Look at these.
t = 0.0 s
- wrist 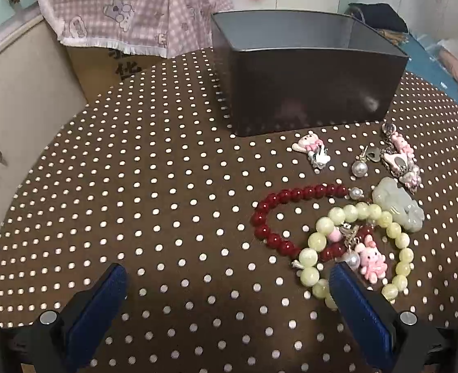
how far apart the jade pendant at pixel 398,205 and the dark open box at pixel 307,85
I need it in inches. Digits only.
3.9
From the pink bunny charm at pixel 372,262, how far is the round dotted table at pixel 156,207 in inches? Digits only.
5.1
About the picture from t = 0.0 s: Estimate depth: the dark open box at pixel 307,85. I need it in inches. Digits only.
6.0
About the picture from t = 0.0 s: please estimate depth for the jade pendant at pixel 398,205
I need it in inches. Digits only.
5.3
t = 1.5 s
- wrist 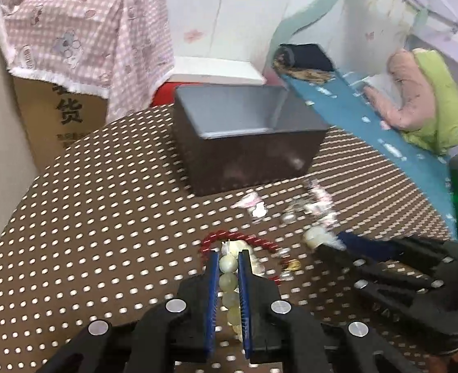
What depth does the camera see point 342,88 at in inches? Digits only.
57.0
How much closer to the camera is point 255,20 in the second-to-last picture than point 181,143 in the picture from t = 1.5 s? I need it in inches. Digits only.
2.3
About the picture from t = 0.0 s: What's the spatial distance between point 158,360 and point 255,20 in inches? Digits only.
10.1
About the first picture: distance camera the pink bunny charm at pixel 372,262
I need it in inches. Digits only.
4.6
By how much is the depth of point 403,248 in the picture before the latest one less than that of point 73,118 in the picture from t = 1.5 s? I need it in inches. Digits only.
25.4
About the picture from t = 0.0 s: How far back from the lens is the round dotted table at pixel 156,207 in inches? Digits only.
5.9
